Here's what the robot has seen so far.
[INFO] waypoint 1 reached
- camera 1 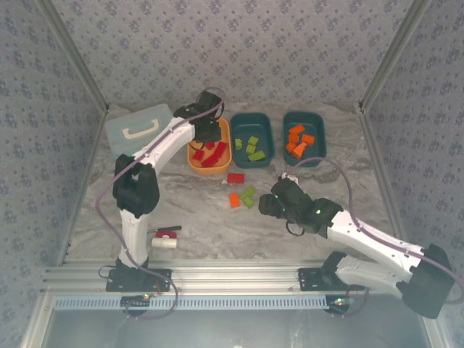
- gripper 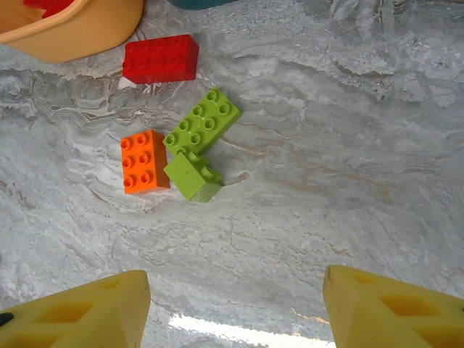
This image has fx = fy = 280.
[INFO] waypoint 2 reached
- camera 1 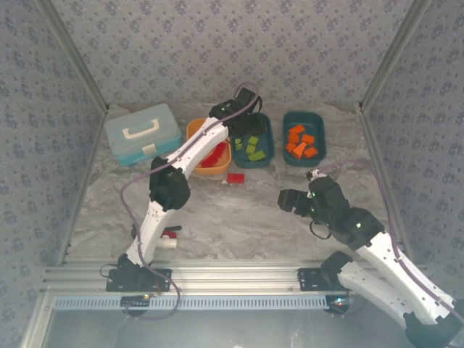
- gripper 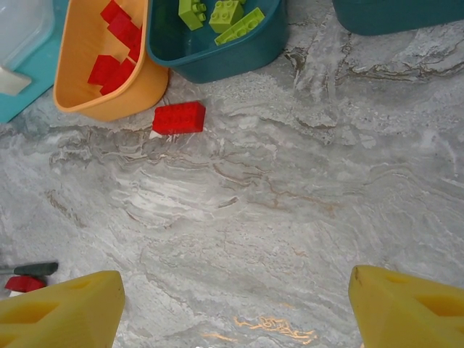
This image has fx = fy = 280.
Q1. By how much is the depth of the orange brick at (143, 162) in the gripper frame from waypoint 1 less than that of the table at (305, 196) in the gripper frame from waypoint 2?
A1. 0.043 meters

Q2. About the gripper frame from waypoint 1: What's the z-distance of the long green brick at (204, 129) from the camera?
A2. 0.223 meters

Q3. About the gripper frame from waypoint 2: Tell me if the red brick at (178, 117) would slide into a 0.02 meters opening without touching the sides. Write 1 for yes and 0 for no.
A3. 0

